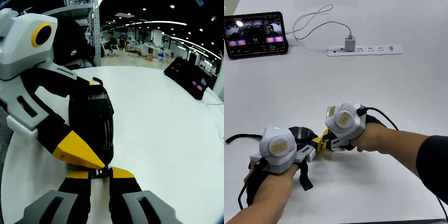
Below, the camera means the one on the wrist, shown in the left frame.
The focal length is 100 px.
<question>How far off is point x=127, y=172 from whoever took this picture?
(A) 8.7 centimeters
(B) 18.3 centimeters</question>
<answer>A</answer>
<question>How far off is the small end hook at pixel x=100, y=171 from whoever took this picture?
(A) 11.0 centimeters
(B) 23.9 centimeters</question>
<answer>A</answer>
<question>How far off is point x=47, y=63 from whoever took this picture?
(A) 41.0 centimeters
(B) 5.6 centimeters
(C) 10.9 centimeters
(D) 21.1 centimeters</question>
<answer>C</answer>
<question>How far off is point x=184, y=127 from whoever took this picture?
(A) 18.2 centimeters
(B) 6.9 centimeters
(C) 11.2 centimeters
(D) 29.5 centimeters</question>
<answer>A</answer>
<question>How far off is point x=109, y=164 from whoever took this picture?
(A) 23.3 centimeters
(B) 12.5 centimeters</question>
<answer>B</answer>
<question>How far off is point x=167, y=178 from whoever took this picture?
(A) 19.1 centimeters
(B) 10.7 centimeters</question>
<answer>B</answer>
